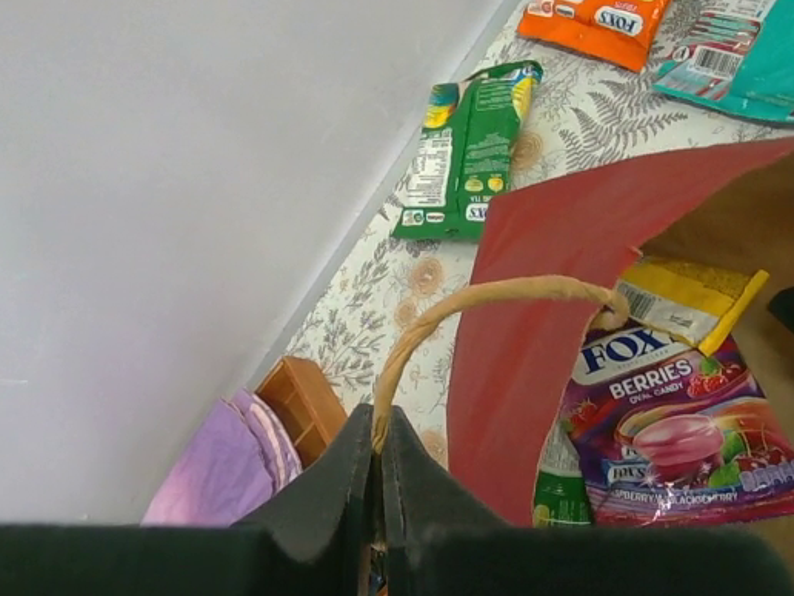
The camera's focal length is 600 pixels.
- Counting objects from the left edge of the photo, would the yellow packet at (693,301) be counted before the green packet at (474,116)?
- No
- Suppose the green packet at (474,116) is to be moved into the yellow packet at (693,301)'s column of the photo. Is the needed shift toward the left?
- No
- Viewing this photo on a small screen that starts at the top and scrolls down, which of the yellow packet at (693,301) or the green packet at (474,116) comes into view last?
- The yellow packet
- If this photo were flipped upside down, would the yellow packet at (693,301) appear above the green packet at (474,116)?
- Yes
